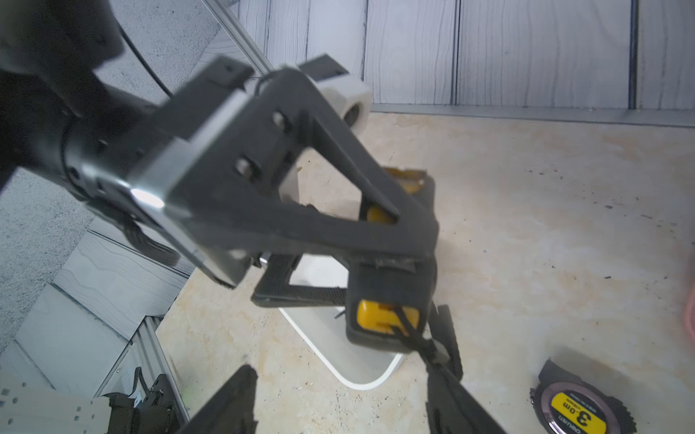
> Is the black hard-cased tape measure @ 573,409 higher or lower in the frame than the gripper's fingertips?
lower
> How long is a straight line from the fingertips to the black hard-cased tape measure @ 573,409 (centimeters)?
25.5 cm
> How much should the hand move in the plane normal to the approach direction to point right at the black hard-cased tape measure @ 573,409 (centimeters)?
right 20.3 cm, then down 13.9 cm
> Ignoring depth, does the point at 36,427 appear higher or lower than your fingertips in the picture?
lower
